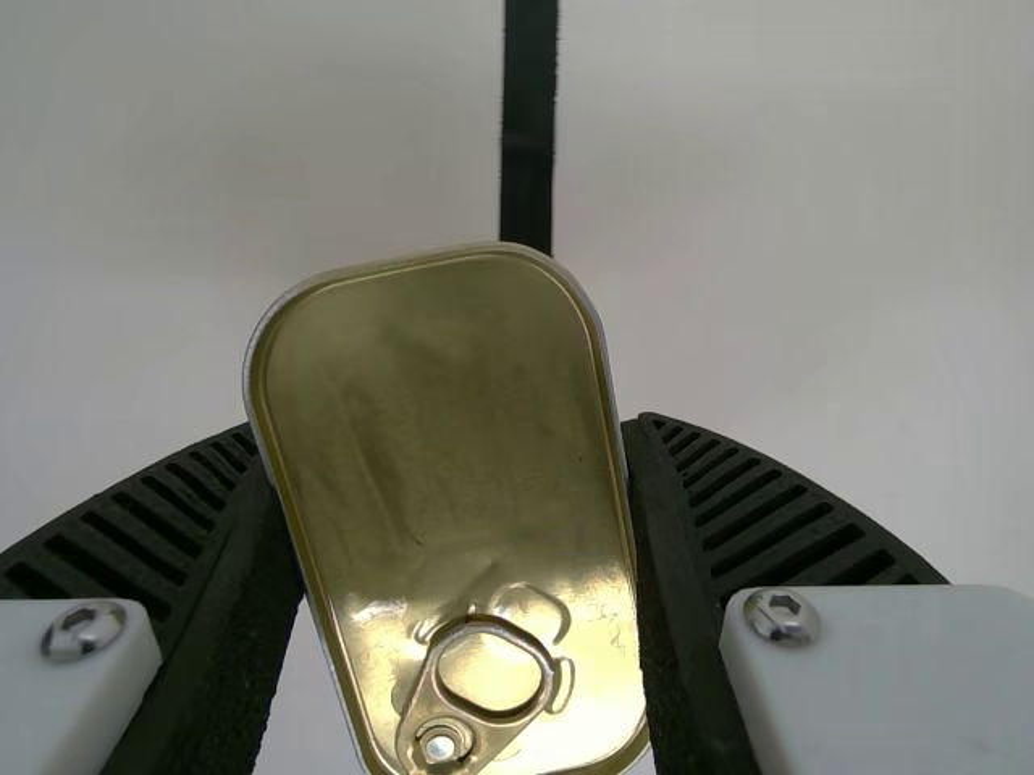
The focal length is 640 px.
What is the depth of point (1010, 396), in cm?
24.3
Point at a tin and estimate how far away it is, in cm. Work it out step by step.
Pixel: (437, 420)
Opposite edges: (296, 551), (626, 496)
Span in pixels = √((626 − 296)² + (551 − 496)²) = 335 px
Actual span ≈ 5.1 cm
Depth = focal length × actual span ÷ span in pixels = 640 × 5.1 ÷ 335 = 9.7 cm
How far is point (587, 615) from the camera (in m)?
0.101
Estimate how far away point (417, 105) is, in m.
0.214
